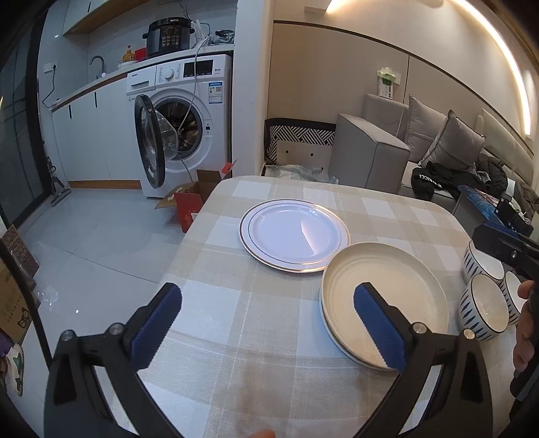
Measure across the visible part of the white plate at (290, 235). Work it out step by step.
Real size ≈ 18.6 cm
Edges: (239, 233), (349, 237)
Size in the image = √((349 − 239)² + (237 − 233)²) = 110 px
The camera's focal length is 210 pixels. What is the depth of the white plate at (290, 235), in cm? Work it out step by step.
Distance from the camera = focal length × real size ÷ size in the image = 210 × 18.6 ÷ 110 = 35.5 cm
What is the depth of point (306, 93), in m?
1.247
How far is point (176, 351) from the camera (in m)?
0.175
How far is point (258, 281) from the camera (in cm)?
26.5
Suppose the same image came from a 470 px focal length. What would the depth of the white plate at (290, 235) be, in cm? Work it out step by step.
Distance from the camera = focal length × real size ÷ size in the image = 470 × 18.6 ÷ 110 = 79.5 cm
